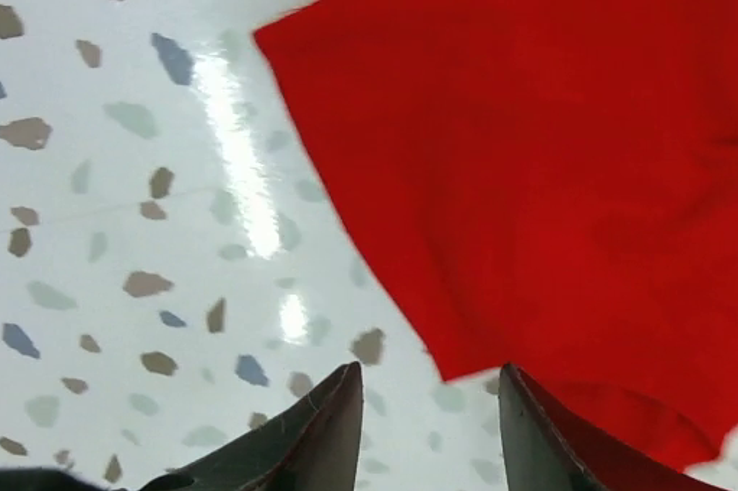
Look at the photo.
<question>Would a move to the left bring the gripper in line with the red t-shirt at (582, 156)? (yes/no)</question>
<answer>no</answer>
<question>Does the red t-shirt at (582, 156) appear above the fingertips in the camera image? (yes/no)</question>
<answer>Yes.</answer>
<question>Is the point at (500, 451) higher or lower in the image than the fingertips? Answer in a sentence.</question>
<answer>In the image, the point at (500, 451) appears lower than the fingertips.</answer>
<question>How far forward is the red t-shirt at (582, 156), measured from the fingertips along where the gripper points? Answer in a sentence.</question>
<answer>The forward offset of the red t-shirt at (582, 156) from the gripper's fingertips along the tool axis is 11.4 cm.</answer>
